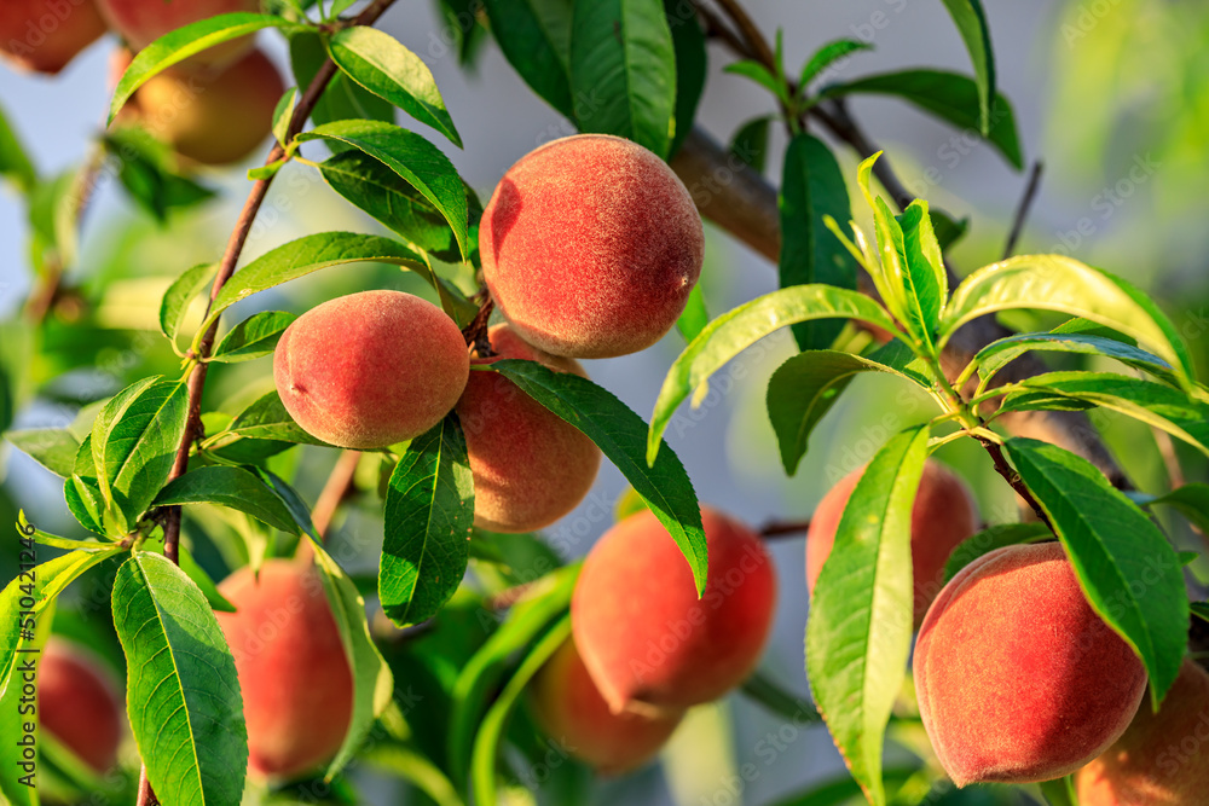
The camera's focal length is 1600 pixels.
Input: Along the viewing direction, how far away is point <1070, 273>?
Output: 39.8 cm.
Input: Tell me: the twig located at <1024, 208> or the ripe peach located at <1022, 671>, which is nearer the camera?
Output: The ripe peach.
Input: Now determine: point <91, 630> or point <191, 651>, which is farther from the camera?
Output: Point <91, 630>.
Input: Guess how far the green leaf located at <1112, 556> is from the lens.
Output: 40.5 cm.
